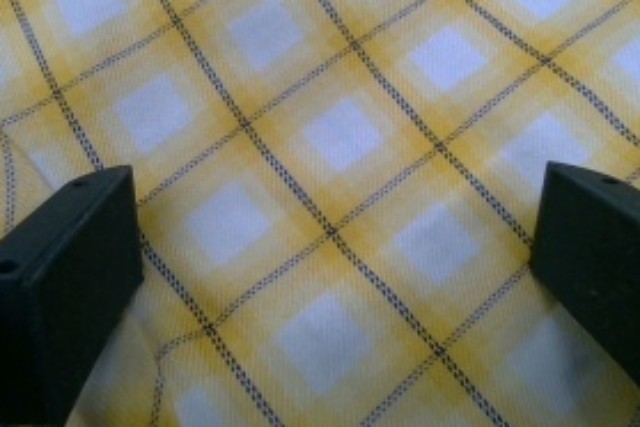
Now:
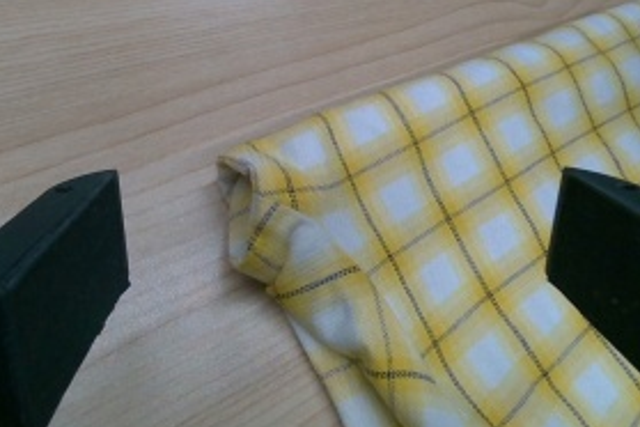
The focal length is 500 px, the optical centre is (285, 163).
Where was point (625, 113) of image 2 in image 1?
out of view
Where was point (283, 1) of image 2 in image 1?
out of view
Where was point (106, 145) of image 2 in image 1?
out of view
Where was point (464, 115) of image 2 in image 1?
out of view
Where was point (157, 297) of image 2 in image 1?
out of view
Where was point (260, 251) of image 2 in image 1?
out of view
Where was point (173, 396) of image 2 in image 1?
out of view
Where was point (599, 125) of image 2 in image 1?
out of view
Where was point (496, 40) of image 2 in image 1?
out of view
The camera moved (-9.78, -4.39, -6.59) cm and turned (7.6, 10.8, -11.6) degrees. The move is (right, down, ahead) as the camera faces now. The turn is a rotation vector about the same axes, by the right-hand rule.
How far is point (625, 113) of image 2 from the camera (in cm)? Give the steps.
In image 1: out of view, so can't triangulate
Estimated depth ≈ 22.5 cm
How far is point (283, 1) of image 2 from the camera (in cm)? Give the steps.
In image 1: out of view, so can't triangulate
Estimated depth ≈ 22.7 cm
